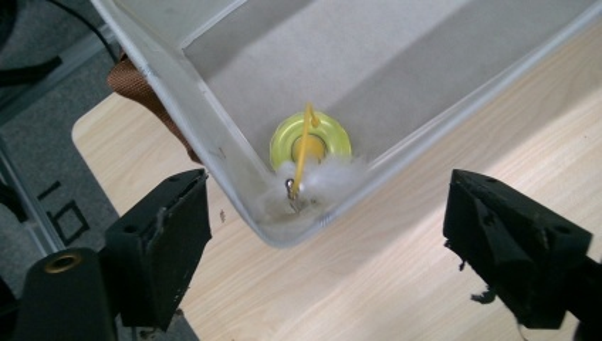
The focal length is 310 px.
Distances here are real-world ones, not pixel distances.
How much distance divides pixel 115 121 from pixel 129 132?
0.026 m

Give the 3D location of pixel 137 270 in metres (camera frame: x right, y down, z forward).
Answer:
(-0.035, 0.021, 0.065)

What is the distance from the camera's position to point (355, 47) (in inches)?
14.86

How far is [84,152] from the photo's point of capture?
40.6cm

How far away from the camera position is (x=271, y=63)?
0.385 m

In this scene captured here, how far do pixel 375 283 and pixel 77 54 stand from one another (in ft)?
4.176

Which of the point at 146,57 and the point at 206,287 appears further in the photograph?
the point at 206,287

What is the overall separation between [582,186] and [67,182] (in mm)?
1345

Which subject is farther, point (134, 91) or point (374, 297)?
point (374, 297)

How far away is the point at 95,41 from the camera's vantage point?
3.576 feet

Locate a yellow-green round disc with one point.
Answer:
(310, 139)

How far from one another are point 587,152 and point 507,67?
133 mm

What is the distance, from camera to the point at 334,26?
382mm

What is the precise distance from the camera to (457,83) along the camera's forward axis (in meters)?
0.363

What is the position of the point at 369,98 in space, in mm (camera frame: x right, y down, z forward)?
(83, -87, 372)

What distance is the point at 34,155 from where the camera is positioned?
3.567ft

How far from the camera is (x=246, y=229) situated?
37.9 cm

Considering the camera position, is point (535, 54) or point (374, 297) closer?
point (535, 54)
